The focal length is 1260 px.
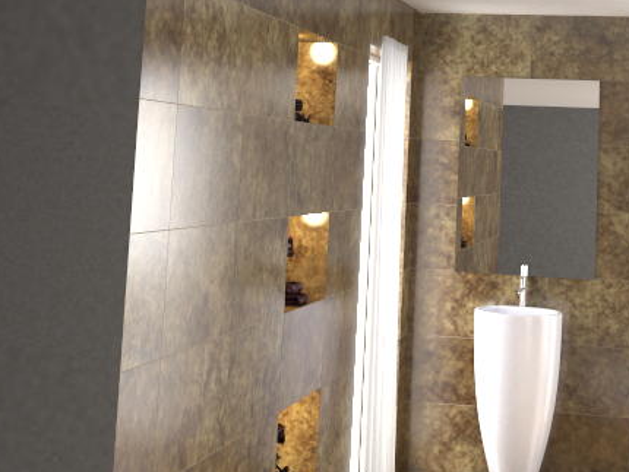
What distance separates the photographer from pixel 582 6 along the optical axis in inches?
253

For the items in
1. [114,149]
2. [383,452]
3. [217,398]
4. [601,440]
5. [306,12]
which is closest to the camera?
[114,149]

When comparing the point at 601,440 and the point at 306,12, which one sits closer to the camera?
the point at 306,12

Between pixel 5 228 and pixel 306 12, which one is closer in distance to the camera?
pixel 5 228

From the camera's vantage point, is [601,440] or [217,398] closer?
[217,398]

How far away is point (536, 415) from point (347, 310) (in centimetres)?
140

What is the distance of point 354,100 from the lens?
18.7 feet

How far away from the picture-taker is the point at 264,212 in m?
4.54

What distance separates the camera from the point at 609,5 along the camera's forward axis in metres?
6.32

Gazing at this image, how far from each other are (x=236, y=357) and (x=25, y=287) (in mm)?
1013

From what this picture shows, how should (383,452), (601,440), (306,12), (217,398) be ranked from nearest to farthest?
(217,398), (306,12), (383,452), (601,440)

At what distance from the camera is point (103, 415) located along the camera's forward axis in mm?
3487

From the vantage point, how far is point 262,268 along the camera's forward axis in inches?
180

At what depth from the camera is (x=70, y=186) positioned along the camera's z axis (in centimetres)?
349

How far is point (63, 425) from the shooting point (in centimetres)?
352

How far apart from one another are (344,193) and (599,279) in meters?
1.92

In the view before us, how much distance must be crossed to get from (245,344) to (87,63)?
1.34 meters

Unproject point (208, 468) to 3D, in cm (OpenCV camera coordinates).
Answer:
(-32, 70, 419)

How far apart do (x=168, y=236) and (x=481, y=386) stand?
3.35 m

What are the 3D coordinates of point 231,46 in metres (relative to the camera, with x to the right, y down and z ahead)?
(-0.27, -0.61, 4.09)

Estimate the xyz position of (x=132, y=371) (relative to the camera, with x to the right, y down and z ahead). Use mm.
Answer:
(-478, 348, 3547)

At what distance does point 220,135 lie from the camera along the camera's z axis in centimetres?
405

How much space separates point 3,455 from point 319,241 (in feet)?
6.89
